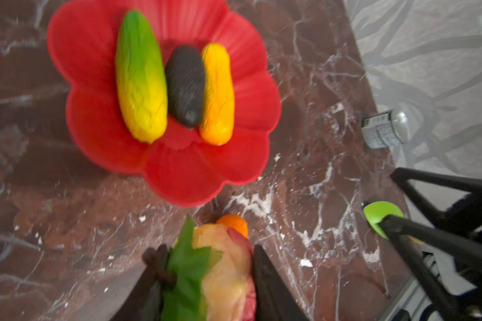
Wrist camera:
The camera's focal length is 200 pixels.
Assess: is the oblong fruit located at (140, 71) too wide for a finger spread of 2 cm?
Yes

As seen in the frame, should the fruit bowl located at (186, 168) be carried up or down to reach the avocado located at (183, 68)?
up

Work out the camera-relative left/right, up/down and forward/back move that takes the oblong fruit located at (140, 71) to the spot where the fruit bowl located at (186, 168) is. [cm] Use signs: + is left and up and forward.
(-4.0, -9.1, 3.6)

